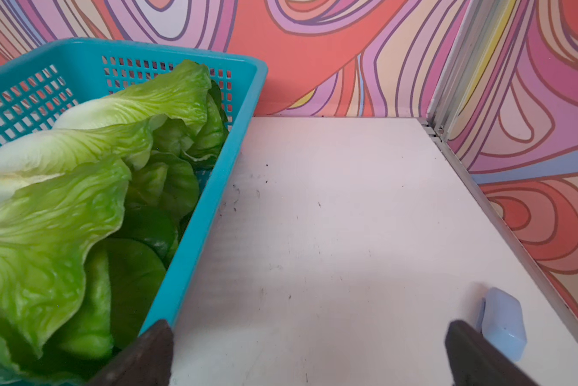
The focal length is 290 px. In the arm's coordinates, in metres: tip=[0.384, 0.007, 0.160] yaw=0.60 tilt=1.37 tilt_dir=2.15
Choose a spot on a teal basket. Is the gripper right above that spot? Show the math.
Teal basket: at (7, 104)
Going straight down, the gripper lands: below the picture
Offset right in the picture ≈ -0.300 m
Offset up in the picture ≈ 0.221 m
Picture right, in the arm's axes = (cos(yaw), sin(yaw)) = (cos(0.60), sin(0.60)) = (0.825, 0.565)
Picture up, in the arm's axes = (-sin(yaw), cos(yaw)) = (-0.565, 0.825)
Move = offset right × picture right + offset up × picture up = -0.300 × (0.825, 0.565) + 0.221 × (-0.565, 0.825) = (-0.372, 0.013) m
Goal = tip + move = (0.384, 0.007) + (-0.372, 0.013) = (0.012, 0.020) m
Distance to move = √((-0.372)² + 0.013²) = 0.372 m
Lined up (within 0.02 m)? 0.372 ≥ 0.02, so no
